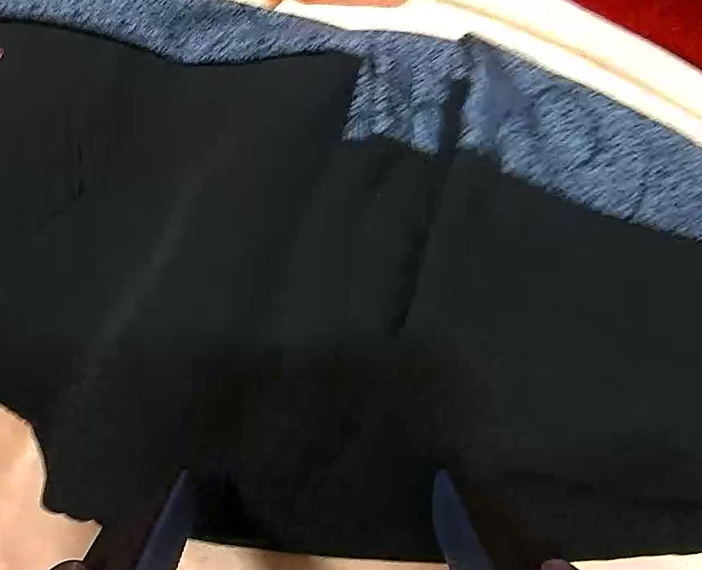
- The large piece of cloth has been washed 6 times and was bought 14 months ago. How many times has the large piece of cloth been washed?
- It has been washed 6 times.
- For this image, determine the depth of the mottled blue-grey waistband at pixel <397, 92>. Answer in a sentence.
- The camera is 16.4 cm from the mottled blue-grey waistband at pixel <397, 92>.
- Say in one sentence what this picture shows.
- A large piece of black fabric with a mottled blue-grey band along its top edge is spread out in front of two gripper fingers.
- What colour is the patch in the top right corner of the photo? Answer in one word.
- Red
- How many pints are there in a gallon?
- 8 pints
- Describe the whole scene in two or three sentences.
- Black cloth, which looks like a garment, fills most of the view, with creases running through it and a mottled blue-grey band along the top. Behind it are a pale cream and white edge and a red area in the top right corner. A light tan surface shows at the lower left, and the tips of two gripper fingers reach in from the bottom.
